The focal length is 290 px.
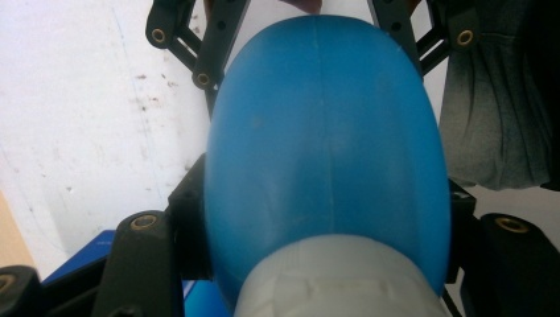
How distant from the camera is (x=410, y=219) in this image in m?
0.065

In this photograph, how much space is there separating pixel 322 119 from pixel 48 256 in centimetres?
47.6

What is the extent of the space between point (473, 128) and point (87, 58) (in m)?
0.449

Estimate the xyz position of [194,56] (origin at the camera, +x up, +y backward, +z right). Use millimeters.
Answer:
(42, -117, -35)

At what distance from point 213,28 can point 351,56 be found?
0.067 meters

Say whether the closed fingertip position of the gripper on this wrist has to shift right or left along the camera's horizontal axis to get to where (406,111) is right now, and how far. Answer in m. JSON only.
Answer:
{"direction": "right", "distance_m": 0.021}

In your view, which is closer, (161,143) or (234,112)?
(234,112)

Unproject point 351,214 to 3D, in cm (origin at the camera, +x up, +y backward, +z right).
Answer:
(-1.3, -6.4, 1.6)

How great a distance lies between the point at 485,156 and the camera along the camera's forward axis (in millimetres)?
372

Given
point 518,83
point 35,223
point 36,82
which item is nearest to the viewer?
point 36,82

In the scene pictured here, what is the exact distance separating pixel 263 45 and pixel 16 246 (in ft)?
1.607

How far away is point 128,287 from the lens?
0.177 ft

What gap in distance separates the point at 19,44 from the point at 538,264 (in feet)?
1.334

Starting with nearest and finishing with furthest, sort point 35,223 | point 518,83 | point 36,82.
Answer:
point 36,82
point 518,83
point 35,223

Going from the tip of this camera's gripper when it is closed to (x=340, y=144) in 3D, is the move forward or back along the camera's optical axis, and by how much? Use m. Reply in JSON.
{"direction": "back", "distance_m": 0.048}

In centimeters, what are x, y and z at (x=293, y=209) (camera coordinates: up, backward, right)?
(-1.1, -6.5, 0.3)

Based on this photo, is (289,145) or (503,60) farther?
(503,60)

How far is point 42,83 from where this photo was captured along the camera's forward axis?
29.5 centimetres

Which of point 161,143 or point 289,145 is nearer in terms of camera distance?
point 289,145

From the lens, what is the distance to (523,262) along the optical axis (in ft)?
0.194

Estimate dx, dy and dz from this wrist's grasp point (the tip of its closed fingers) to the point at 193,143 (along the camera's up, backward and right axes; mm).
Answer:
(24, -190, -102)

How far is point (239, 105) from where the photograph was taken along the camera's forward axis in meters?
0.072

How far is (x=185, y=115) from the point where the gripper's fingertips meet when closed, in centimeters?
21.5

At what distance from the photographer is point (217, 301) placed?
246mm

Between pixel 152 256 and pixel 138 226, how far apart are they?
14 millimetres

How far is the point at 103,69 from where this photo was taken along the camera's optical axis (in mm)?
284

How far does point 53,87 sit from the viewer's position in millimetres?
296
